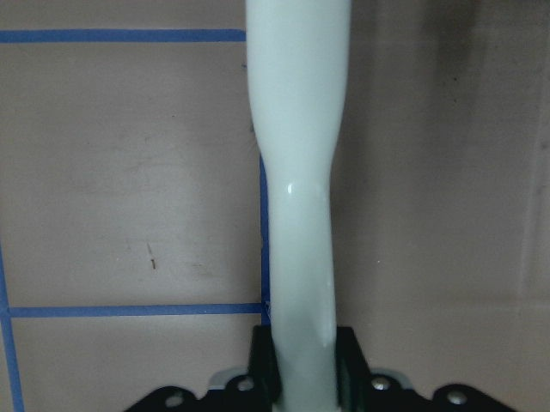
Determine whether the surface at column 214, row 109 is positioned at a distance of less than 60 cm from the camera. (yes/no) Yes.
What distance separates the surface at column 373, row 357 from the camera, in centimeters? Approx. 38.2 cm.
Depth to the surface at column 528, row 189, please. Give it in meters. Approx. 0.356 m.
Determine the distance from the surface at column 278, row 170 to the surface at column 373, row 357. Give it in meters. Approx. 0.292 m.
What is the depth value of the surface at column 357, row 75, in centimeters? Approx. 33.5 cm.
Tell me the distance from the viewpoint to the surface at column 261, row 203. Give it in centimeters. Approx. 35.2 cm.
